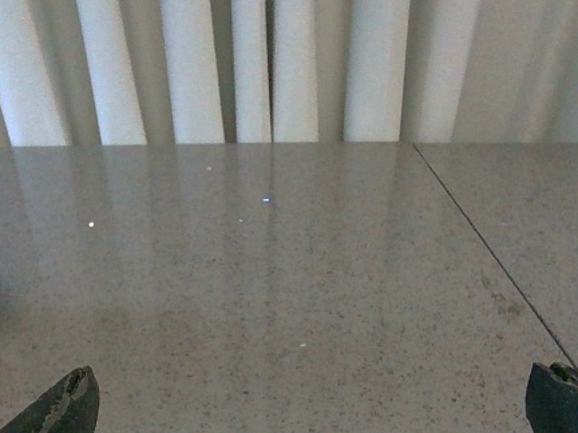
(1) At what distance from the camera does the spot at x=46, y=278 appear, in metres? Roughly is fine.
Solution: The camera sees the spot at x=46, y=278 at a depth of 0.41 metres.
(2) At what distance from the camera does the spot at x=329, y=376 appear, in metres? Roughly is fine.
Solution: The camera sees the spot at x=329, y=376 at a depth of 0.32 metres.
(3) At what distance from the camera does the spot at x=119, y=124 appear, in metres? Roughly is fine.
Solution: The camera sees the spot at x=119, y=124 at a depth of 0.71 metres.
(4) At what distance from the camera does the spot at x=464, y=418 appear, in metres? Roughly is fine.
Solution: The camera sees the spot at x=464, y=418 at a depth of 0.29 metres.
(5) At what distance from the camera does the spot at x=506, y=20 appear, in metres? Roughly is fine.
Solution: The camera sees the spot at x=506, y=20 at a depth of 0.70 metres.
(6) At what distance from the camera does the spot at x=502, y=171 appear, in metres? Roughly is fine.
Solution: The camera sees the spot at x=502, y=171 at a depth of 0.64 metres.
